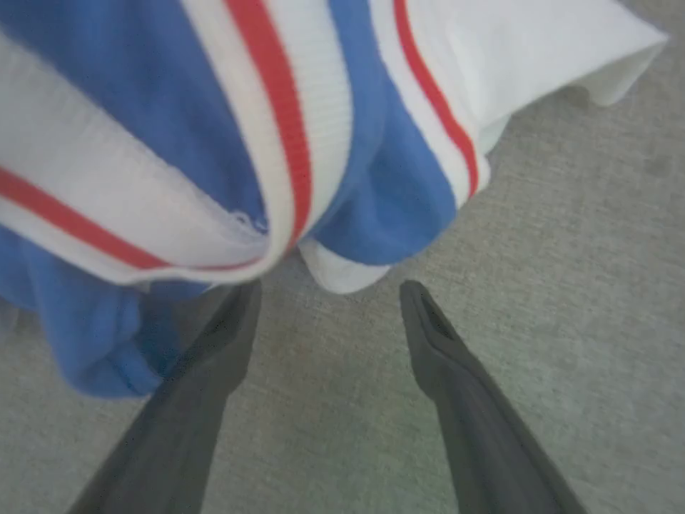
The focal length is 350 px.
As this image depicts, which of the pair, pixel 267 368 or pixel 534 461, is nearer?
pixel 534 461

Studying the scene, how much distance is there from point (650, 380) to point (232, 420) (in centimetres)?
12.0

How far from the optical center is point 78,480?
10.2 cm

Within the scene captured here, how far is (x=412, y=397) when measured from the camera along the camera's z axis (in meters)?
0.104

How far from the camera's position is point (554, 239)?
10.8 centimetres

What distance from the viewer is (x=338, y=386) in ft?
0.344

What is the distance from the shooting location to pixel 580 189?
0.110 m

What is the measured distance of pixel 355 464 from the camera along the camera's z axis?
0.102m

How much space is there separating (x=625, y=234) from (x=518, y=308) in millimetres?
39

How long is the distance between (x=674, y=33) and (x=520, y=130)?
65mm

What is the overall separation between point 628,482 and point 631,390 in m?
0.025

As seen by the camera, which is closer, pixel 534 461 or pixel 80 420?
pixel 534 461

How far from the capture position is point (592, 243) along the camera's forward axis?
108mm

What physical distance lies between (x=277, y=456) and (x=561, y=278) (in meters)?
0.098

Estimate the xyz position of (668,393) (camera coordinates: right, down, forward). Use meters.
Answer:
(0.092, 0.038, 0.102)

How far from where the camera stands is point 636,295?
0.106m

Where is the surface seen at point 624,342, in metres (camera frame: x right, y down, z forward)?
(0.080, 0.024, 0.104)

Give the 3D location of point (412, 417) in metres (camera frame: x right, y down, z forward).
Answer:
(0.020, 0.046, 0.103)

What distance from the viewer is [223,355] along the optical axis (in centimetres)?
7.8

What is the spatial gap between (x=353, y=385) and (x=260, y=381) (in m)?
0.028
